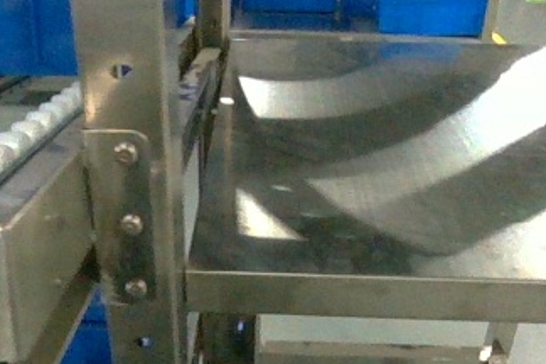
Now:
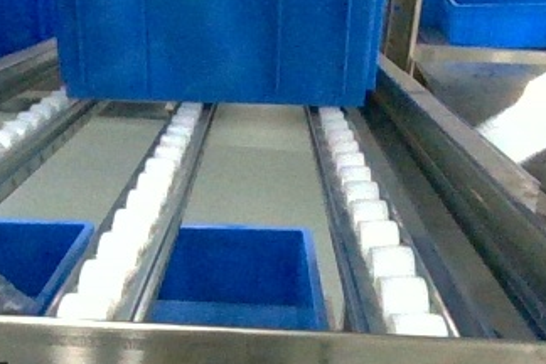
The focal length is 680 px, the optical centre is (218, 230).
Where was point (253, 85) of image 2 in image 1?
[19, 57]
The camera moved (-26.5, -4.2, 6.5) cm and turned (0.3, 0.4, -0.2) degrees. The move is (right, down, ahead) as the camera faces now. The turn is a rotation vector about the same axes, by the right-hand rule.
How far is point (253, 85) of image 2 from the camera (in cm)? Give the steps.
Match in image 1: (19, 57)
Lens distortion: small
Without the rotation = (19, 57) rotated by (-0.3, -0.4, 0.2) degrees = (15, 60)
Parallax in x = 15 - 253 = -238 px
Pixels from centre = 15 - 218 = -203 px
Depth = (focal length * move right - pixels from centre * move ahead) / parallax = (680 * (-26.5) - (-203) * 6.5) / (-238) = (-18020 - (-1319.5)) / (-238) = -16700.5 / (-238) = 70.2 cm
